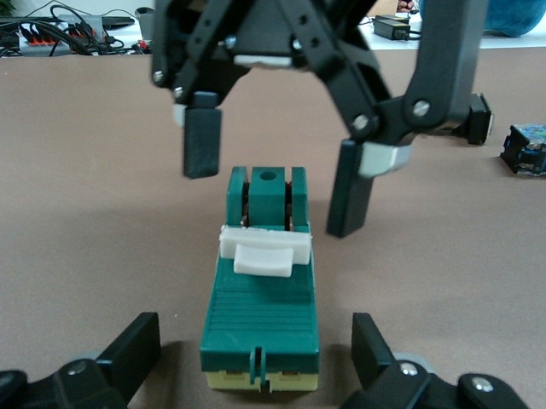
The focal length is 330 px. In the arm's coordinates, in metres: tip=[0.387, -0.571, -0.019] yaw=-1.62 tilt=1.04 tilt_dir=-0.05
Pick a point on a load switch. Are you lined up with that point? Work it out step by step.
Load switch: pixel (260, 302)
Going straight down, the gripper lands at: (254, 333)
Offset right in the picture ≈ 0.006 m
Offset up in the picture ≈ -0.011 m (as if seen from straight overhead; perspective puts the point's pixel above the landing spot)
Picture right, in the arm's axes = (cos(yaw), sin(yaw)) = (cos(-1.62), sin(-1.62)) = (-0.049, -0.999)
Picture up, in the arm's axes = (-sin(yaw), cos(yaw)) = (0.999, -0.049)
Move = offset right × picture right + offset up × picture up = 0.006 × (-0.049, -0.999) + (-0.011) × (0.999, -0.049) = (-0.011, -0.005) m
Goal = tip + move = (0.387, -0.571) + (-0.011, -0.005) = (0.376, -0.576) m
Length of the move = √((-0.011)² + (-0.005)²) = 0.012 m
Lined up (within 0.02 m)? 0.012 < 0.02, so yes
